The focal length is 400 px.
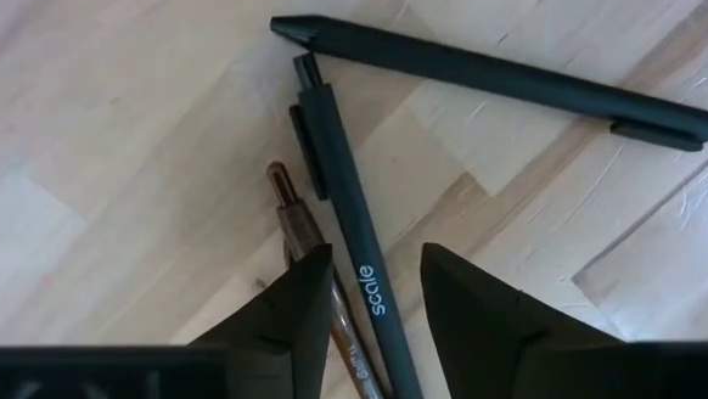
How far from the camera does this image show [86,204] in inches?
4.47

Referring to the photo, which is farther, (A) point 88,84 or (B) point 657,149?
(B) point 657,149

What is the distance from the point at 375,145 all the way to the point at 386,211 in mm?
21

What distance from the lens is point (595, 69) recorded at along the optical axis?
120mm

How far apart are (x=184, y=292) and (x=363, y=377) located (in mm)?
65

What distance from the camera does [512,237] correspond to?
0.428 feet

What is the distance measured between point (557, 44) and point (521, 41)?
0.45 inches

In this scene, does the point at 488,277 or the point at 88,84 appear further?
the point at 88,84

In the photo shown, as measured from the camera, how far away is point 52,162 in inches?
4.33

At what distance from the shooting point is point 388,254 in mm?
127

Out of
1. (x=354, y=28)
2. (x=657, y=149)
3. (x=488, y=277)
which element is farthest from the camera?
(x=657, y=149)

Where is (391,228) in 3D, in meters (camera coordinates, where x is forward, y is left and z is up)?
(0.125, -0.012, -0.009)

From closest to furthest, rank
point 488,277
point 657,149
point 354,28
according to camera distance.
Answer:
1. point 488,277
2. point 354,28
3. point 657,149

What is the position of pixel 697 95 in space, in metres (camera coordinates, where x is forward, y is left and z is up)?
(0.125, -0.108, 0.033)

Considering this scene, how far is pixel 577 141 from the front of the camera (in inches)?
4.90

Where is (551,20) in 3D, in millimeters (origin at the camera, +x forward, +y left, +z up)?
(115, -57, 52)

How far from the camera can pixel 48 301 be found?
0.387 ft

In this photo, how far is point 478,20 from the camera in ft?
0.369

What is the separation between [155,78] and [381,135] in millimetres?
65

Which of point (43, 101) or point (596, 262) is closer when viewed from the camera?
point (43, 101)

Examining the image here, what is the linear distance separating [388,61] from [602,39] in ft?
0.215

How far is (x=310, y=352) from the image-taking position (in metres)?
0.069

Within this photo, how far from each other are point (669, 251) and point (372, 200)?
10.7cm
